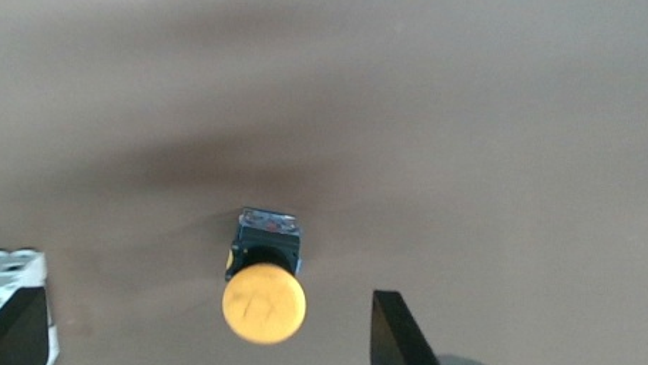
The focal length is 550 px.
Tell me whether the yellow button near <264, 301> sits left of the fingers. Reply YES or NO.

NO

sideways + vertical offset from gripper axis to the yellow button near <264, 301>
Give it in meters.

0.017 meters right, 0.040 meters down

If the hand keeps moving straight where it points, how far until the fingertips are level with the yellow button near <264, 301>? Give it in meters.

0.082 meters

